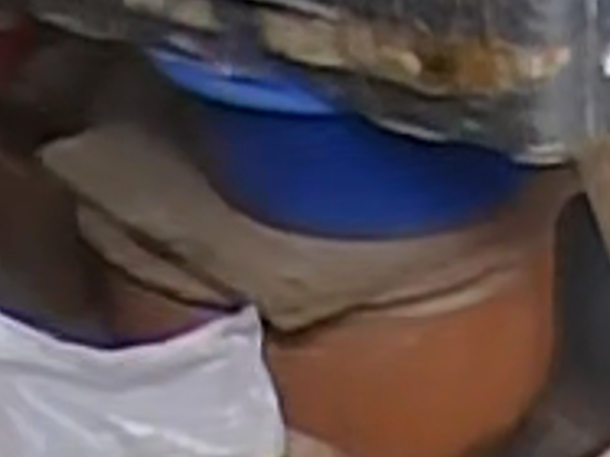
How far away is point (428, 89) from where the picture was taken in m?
1.363

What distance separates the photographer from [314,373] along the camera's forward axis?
5.368 ft

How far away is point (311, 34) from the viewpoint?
1.450 metres

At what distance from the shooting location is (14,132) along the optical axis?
238.8 cm

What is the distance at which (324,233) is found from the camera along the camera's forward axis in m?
1.654

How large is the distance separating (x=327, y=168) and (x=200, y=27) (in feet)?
0.536

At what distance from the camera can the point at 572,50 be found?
1306mm

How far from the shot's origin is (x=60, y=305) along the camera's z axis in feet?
8.570

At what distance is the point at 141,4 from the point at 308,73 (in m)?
0.179

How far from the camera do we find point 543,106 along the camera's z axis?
132.8 cm

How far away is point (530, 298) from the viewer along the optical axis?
1.672 m

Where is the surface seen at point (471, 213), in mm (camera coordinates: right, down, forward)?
(143, -13, 1626)

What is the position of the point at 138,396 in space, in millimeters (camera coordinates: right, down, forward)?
(-85, 86, 944)

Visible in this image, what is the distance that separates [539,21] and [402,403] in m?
0.524

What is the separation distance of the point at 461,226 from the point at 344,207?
10.5 centimetres

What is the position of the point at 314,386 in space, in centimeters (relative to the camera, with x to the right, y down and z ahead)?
(0.8, 14.0, 165.2)

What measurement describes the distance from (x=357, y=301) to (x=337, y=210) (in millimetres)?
84
